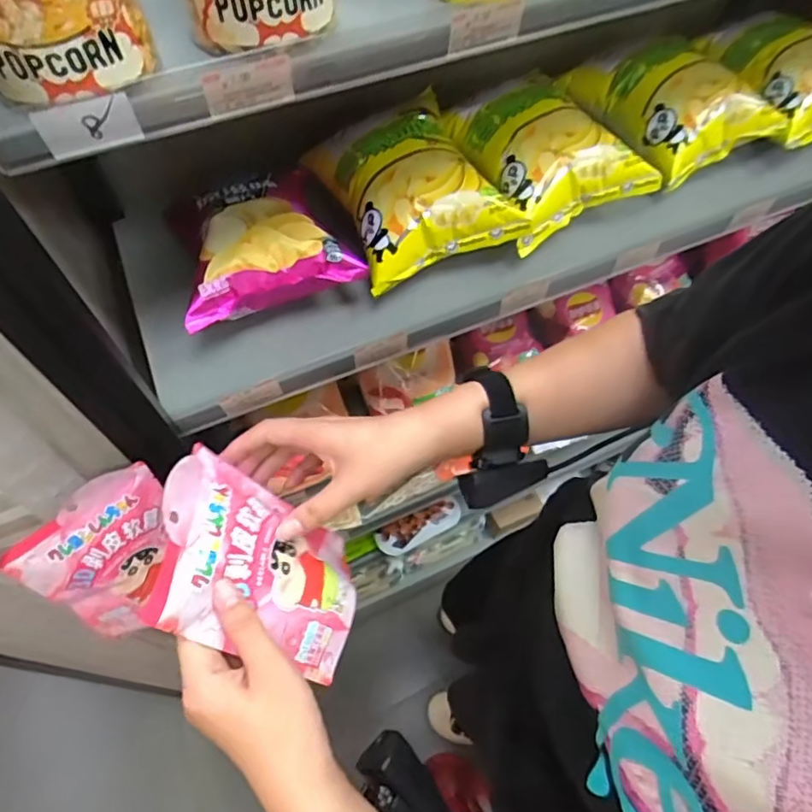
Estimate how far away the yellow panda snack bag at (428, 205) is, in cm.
57.9
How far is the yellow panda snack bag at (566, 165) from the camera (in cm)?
61.2
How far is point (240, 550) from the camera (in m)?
0.394
